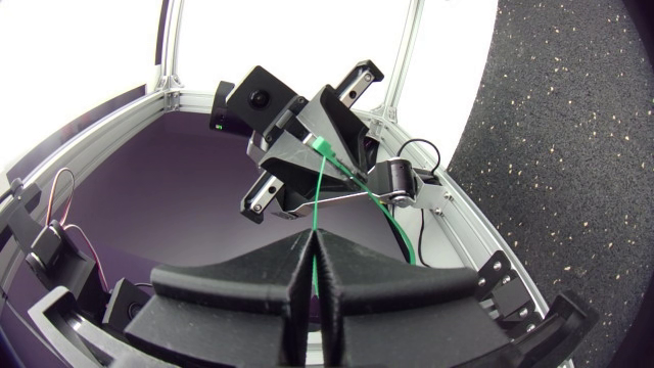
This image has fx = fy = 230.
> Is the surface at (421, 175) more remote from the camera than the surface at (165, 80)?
nope
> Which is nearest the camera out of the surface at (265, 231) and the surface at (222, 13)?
the surface at (222, 13)
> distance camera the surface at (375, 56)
0.671 m
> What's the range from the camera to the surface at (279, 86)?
0.179 m
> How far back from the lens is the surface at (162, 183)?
1.588 m
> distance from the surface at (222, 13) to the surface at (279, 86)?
0.622 m
